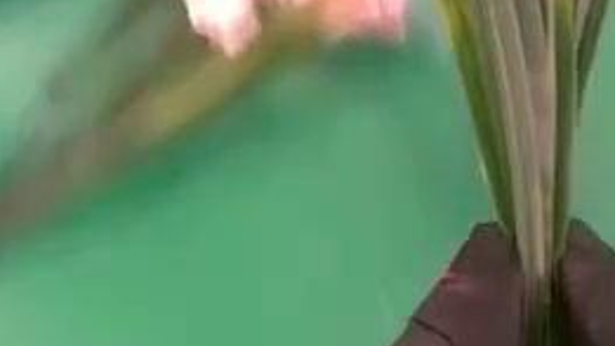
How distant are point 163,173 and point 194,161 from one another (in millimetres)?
11

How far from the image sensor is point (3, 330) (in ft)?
0.899

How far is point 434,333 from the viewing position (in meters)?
0.071

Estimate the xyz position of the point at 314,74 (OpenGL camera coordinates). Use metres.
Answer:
(0.004, 0.038, -0.290)

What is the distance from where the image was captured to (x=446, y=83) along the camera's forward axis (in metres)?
0.268

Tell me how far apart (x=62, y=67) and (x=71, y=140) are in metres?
0.049

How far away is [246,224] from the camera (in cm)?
26.7

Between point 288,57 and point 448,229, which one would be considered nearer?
point 448,229

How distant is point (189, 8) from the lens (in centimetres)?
30.8

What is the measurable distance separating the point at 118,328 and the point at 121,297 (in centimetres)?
1.1

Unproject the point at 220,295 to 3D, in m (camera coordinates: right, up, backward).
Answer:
(-0.026, -0.039, -0.256)

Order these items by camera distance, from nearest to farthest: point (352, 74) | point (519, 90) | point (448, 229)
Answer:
point (519, 90) → point (448, 229) → point (352, 74)

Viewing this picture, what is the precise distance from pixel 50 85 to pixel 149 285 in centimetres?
11.1

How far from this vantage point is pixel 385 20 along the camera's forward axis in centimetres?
28.1

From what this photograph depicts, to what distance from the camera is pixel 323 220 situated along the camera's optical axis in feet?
0.845

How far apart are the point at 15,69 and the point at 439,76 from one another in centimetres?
18.7

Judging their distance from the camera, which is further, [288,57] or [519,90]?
[288,57]

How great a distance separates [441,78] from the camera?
0.884 ft

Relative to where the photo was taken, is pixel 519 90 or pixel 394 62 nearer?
pixel 519 90

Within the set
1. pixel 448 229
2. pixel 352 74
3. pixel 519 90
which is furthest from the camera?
pixel 352 74

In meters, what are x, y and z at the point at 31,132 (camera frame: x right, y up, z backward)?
(-0.103, 0.016, -0.316)

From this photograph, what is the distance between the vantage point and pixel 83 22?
1.160 feet

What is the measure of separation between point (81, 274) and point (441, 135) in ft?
0.428
